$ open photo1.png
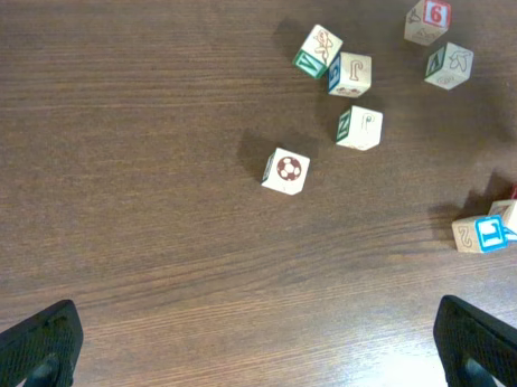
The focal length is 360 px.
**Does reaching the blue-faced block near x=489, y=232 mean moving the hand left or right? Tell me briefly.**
That's right.

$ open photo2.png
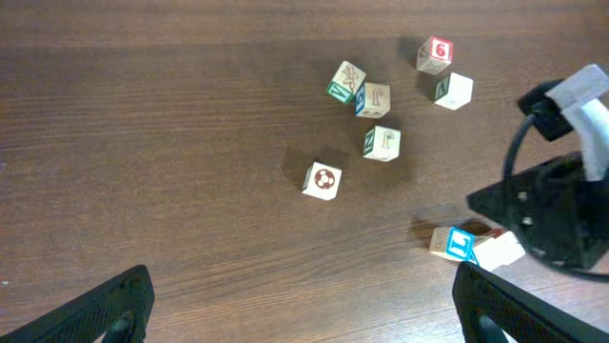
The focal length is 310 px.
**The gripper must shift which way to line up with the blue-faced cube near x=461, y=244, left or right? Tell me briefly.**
Easy: right.

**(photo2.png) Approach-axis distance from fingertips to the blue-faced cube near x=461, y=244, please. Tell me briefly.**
0.197 metres along the approach axis.

